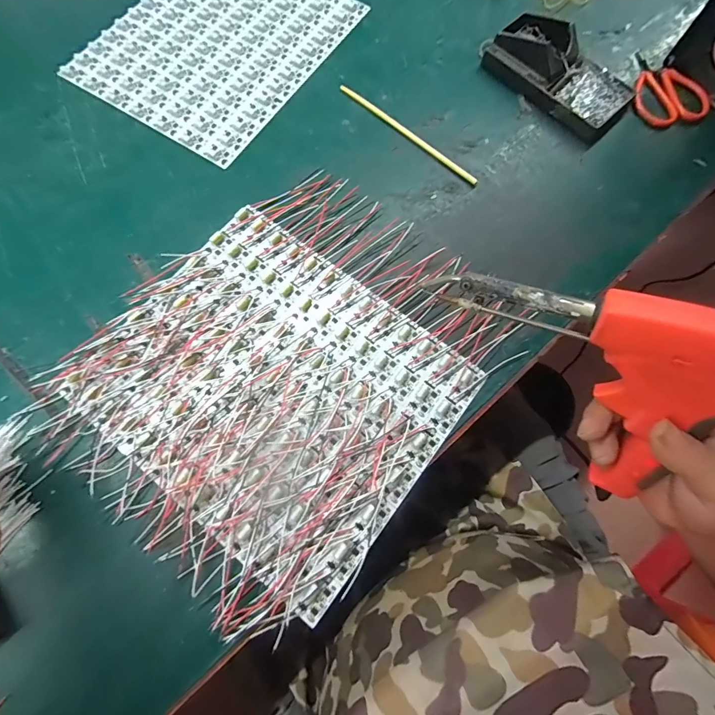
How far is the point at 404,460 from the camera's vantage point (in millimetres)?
321

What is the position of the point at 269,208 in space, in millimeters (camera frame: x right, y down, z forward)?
(-89, -151, 384)

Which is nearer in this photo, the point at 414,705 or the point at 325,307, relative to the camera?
the point at 414,705

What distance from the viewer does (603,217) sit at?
15.19 inches

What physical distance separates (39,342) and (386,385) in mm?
320

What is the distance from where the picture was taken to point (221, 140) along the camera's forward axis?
1.348 feet

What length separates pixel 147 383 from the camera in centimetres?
33.6

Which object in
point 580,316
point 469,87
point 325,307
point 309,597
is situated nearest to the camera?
point 580,316

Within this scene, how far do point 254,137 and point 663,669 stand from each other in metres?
0.544

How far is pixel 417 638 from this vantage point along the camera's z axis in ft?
0.975

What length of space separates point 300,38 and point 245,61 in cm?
7.4

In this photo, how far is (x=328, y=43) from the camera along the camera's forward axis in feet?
1.482

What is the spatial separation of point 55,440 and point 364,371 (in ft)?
0.867

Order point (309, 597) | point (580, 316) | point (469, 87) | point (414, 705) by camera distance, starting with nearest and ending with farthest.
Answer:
1. point (580, 316)
2. point (414, 705)
3. point (309, 597)
4. point (469, 87)

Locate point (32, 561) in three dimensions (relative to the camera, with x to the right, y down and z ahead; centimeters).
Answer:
(-25.6, 16.0, 31.0)

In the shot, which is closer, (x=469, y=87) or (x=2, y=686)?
(x=2, y=686)

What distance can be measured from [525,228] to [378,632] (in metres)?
0.396

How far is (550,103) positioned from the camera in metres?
0.411

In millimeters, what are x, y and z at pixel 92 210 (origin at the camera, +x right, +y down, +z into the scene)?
(-273, -151, 394)

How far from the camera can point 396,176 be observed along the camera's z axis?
398mm

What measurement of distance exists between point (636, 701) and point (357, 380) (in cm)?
25.9

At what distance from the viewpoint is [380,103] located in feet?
1.398
